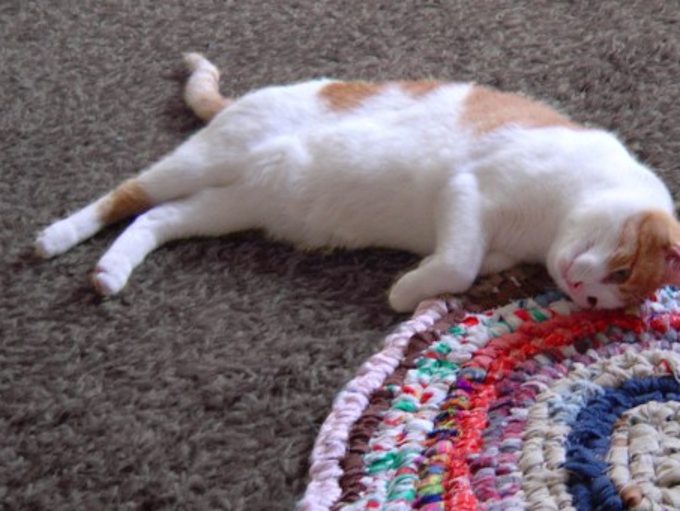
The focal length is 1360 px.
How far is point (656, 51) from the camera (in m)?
1.49
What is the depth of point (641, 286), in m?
1.14
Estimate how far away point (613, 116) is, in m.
1.40
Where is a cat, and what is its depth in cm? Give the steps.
Pixel: (401, 188)
Edge pixels: (45, 229), (671, 211)
Span in pixels = sqrt((671 - 45)^2 + (229 - 211)^2) = 626 px
Actual span: about 58.0 cm
Distance from the camera = focal length * actual span / span in pixels = 1360 * 58.0 / 626 = 126.0 cm
